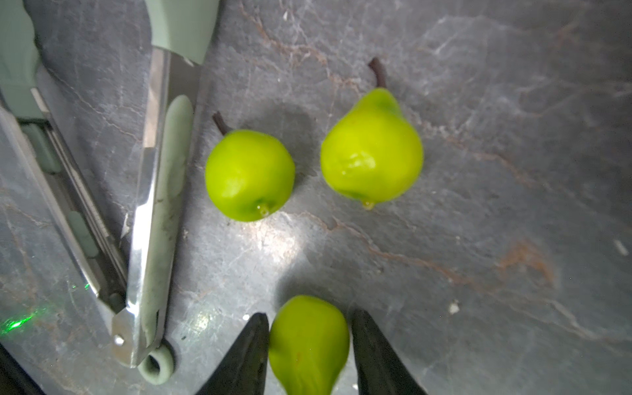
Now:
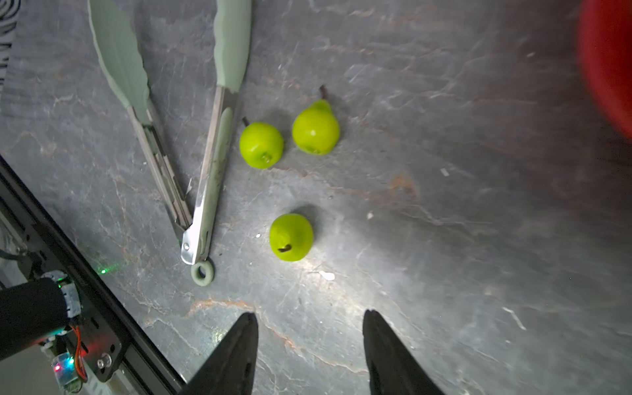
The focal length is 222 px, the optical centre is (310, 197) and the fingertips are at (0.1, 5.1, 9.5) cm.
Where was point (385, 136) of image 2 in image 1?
[502, 168]
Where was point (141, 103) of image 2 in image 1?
[19, 77]
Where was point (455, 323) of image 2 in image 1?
out of view
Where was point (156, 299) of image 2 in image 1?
[88, 386]
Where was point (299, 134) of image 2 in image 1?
[336, 165]
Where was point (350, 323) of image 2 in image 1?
out of view
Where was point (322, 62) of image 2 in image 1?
[376, 9]
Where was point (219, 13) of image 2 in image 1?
out of view
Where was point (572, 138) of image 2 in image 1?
out of view
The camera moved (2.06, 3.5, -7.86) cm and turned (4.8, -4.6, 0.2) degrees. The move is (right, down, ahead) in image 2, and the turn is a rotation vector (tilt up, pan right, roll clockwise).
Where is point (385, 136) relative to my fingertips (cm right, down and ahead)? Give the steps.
Match in image 1: (502, 168)
Lens distortion: small
Corrected for the turn = (502, 168) rotated by (-4.8, 4.6, -0.2) degrees = (534, 185)
Shift in x = 534 − 385 = 149 px
Pixels from centre = 534 − 310 = 224 px
Depth = (focal length × move right − pixels from centre × move ahead) / shift = (222 × 2.06 − 224 × (-7.86)) / 149 = (457.32 − (-1760.64)) / 149 = 2217.96 / 149 = 14.9 cm
Right of the camera ≈ 5.1 cm
Down from the camera ≈ -3.8 cm
From the fingertips = (right, down, depth) − fingertips = (5.1, -3.8, 14.9) − (0.1, 5.1, 9.5) = (5.0, -8.9, 5.4) cm
If I closed now, would that point be between the fingertips? no
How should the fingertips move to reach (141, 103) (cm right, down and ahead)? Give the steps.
Match in image 1: (19, 77)
Lens distortion: small
Corrected for the turn = (19, 77) rotated by (-4.8, 4.6, -0.2) degrees = (72, 110)
Shift in x = 72 − 141 = -69 px
Pixels from centre = 72 − 310 = -238 px
Depth = (focal length × move right − pixels from centre × move ahead) / shift = (222 × 2.06 − (-238) × (-7.86)) / (-69) = (457.32 − 1870.68) / (-69) = -1413.36 / (-69) = 20.5 cm
Right of the camera ≈ -15.7 cm
Down from the camera ≈ -8.0 cm
From the fingertips = (right, down, depth) − fingertips = (-15.7, -8.0, 20.5) − (0.1, 5.1, 9.5) = (-15.8, -13.1, 11.0) cm
If I closed now, would that point be between the fingertips? no
